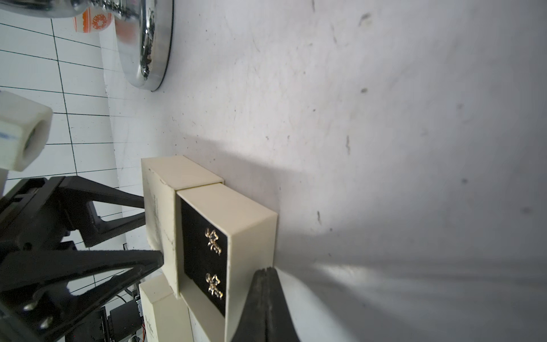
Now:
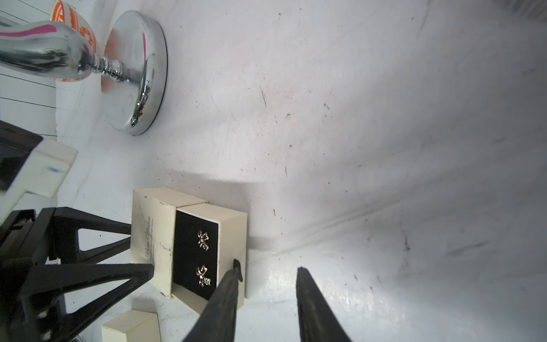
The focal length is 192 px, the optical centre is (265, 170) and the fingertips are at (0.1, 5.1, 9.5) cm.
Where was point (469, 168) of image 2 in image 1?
out of view
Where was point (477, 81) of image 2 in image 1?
out of view
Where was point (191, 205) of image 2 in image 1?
[198, 187]
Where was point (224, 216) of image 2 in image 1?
[237, 224]
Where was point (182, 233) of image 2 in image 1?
[188, 223]
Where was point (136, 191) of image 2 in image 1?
[143, 161]
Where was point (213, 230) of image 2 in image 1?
[222, 236]
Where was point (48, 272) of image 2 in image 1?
[25, 264]
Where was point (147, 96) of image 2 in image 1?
[152, 34]
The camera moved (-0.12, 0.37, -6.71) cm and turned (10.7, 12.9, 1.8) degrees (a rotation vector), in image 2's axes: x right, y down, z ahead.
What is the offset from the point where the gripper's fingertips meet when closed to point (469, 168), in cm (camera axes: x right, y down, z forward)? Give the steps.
Same point in image 1: out of view, so can't triangulate
Estimated depth: about 9.1 cm
Right of the camera = (x - centre x) * depth / focal length = (469 - 265) * 9.1 / 192 = 9.7 cm
Down from the camera = (y - centre y) * depth / focal length = (168 - 170) * 9.1 / 192 = -0.1 cm
From the fingertips = (right, down, depth) - fingertips = (9.7, -0.1, 9.1) - (0.1, 5.1, 9.5) = (9.6, -5.2, -0.4) cm
Between the fingers? no
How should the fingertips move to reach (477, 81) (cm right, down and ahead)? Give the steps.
Same point in image 1: out of view, so can't triangulate
Estimated depth: about 9.0 cm
Right of the camera: about 10.0 cm
Down from the camera: about -3.9 cm
From the fingertips = (right, down, depth) - fingertips = (10.0, -3.9, 9.0) - (0.1, 5.1, 9.5) = (9.9, -9.0, -0.5) cm
Between the fingers? no
